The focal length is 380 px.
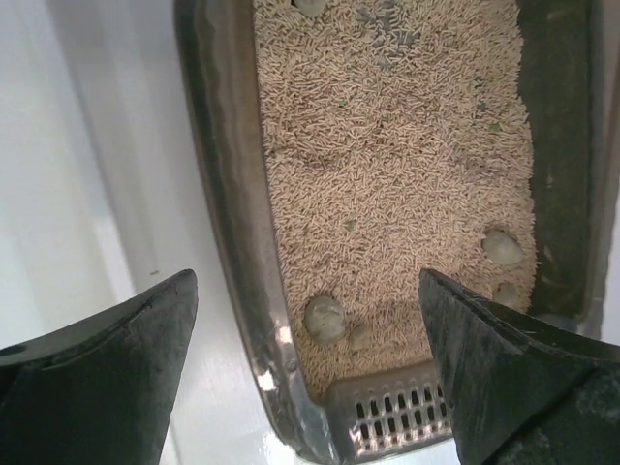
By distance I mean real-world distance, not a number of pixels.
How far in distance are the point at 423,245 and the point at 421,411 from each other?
0.120 metres

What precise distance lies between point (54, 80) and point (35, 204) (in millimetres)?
78

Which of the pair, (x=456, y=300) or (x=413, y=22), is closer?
(x=456, y=300)

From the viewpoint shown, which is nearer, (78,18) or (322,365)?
(78,18)

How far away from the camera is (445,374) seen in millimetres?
123

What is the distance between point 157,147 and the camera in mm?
251

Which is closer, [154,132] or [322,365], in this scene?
[154,132]

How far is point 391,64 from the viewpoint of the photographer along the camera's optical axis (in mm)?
265

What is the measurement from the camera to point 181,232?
0.874ft

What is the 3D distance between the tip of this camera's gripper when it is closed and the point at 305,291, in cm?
12.3

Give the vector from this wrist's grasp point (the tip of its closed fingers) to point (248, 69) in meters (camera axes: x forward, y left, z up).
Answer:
(0.013, 0.026, 0.089)

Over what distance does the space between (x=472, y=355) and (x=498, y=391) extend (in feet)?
0.048

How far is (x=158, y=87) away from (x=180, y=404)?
9.25 inches

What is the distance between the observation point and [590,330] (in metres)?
0.272

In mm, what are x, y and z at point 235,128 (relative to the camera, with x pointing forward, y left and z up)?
(176, 36, 49)

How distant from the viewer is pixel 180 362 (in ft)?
0.434

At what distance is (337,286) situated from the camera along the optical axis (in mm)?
280

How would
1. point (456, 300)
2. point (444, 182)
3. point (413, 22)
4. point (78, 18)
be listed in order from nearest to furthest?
point (456, 300), point (78, 18), point (413, 22), point (444, 182)

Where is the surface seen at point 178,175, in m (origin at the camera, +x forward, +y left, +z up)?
(0.258, 0.092, 0.039)

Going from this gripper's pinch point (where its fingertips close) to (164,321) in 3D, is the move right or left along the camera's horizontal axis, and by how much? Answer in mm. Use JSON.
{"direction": "left", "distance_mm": 45}

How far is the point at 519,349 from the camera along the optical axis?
7.6 centimetres

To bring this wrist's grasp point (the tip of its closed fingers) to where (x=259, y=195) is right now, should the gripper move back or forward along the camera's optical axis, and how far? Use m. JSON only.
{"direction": "forward", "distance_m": 0.032}

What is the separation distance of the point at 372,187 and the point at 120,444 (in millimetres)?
222

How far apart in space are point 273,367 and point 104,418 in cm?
14.7

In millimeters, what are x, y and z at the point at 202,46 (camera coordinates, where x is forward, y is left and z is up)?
(182, 53, 91)

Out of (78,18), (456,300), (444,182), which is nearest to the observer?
(456,300)

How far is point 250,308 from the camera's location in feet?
0.727
